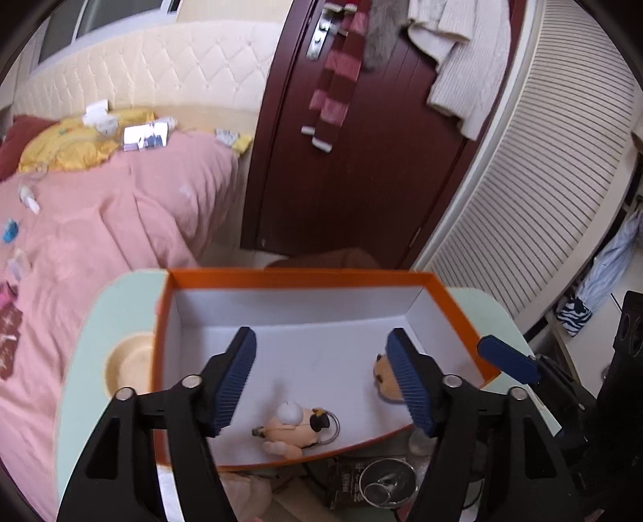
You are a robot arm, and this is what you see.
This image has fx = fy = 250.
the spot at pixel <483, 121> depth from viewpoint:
60 centimeters.
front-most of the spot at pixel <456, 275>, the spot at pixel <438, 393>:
The spot at pixel <438, 393>.
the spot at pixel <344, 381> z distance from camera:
19 centimeters.
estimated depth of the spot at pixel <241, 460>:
12 centimeters.
